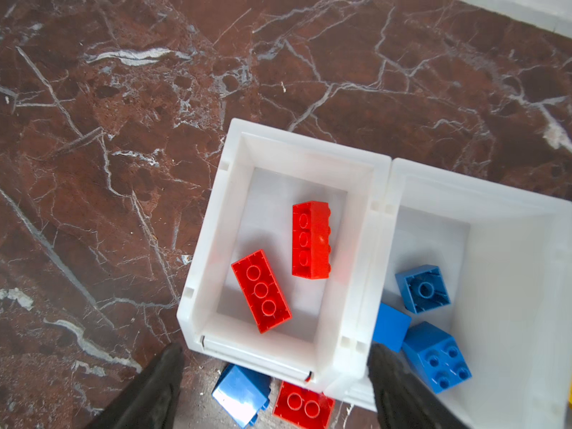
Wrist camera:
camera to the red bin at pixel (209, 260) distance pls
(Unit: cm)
Somewhere near 17.4 cm.

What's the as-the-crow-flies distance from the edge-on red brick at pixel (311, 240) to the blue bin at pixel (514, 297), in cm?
Somewhere around 15.1 cm.

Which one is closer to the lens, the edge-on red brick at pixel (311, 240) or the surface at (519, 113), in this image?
The edge-on red brick at pixel (311, 240) sits closer.

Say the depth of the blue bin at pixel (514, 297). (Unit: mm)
Depth: 184 mm.

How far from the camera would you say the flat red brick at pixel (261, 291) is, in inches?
8.7 in from the camera.

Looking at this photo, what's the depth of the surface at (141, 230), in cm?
I'd estimate 25.0 cm.

